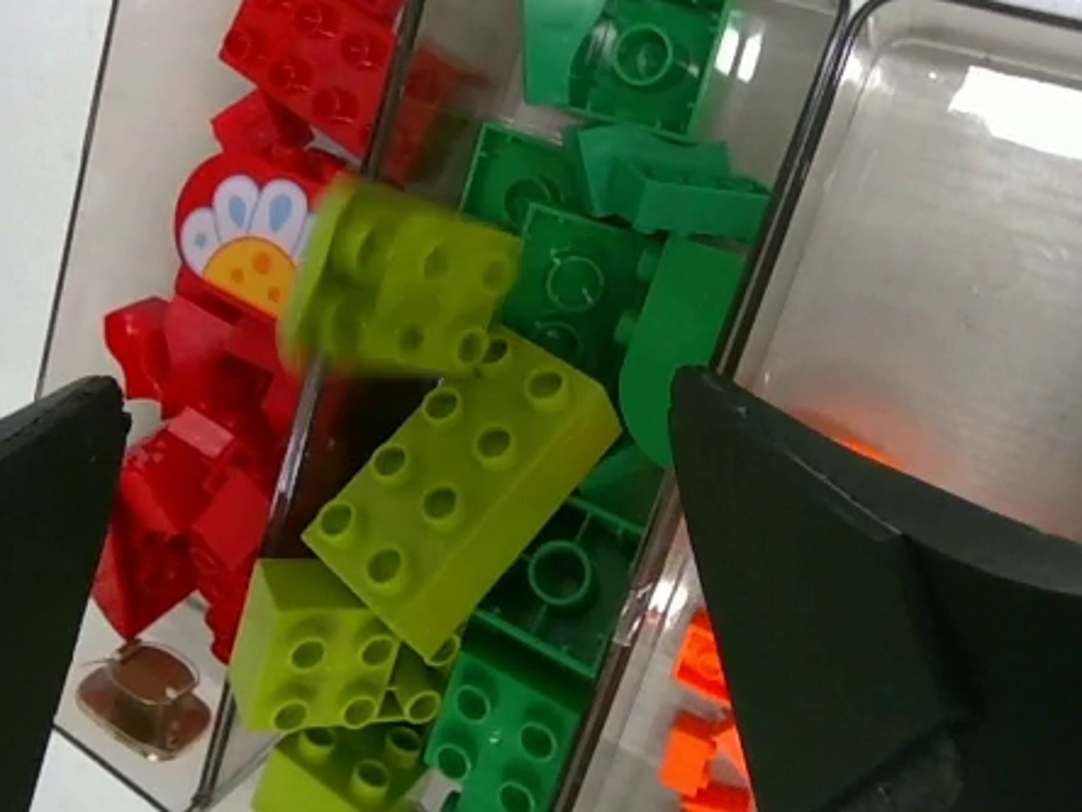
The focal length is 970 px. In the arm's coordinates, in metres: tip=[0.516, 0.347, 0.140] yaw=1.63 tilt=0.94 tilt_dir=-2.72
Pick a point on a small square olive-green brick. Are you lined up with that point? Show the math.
Small square olive-green brick: pixel (313, 662)
Where the gripper would land if lowered straight down: (527, 354)
Gap right in the image ≈ -0.043 m
Gap up in the image ≈ -0.066 m
Image right, in the arm's axes = (cos(yaw), sin(yaw)) = (cos(1.63), sin(1.63)) = (-0.059, 0.998)
Image up, in the arm's axes = (-sin(yaw), cos(yaw)) = (-0.998, -0.059)
Move = gap right × image right + gap up × image up = -0.043 × (-0.059, 0.998) + (-0.066) × (-0.998, -0.059) = (0.068, -0.039) m
New position = tip + move = (0.516, 0.347) + (0.068, -0.039) = (0.584, 0.308) m
Length of the move = √(0.068² + (-0.039)²) = 0.078 m
Lined up (within 0.02 m)? 0.078 ≥ 0.02, so no
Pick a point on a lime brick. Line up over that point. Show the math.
Lime brick: pixel (498, 445)
Where the gripper would land if lowered straight down: (527, 354)
Gap right in the image ≈ -0.003 m
Gap up in the image ≈ -0.018 m
Image right, in the arm's axes = (cos(yaw), sin(yaw)) = (cos(1.63), sin(1.63)) = (-0.059, 0.998)
Image up, in the arm's axes = (-sin(yaw), cos(yaw)) = (-0.998, -0.059)
Move = gap right × image right + gap up × image up = -0.003 × (-0.059, 0.998) + (-0.018) × (-0.998, -0.059) = (0.018, -0.002) m
New position = tip + move = (0.516, 0.347) + (0.018, -0.002) = (0.534, 0.345) m
Length of the move = √(0.018² + (-0.002)²) = 0.018 m
Lined up before moving (within 0.02 m)? 0.018 < 0.02, so yes
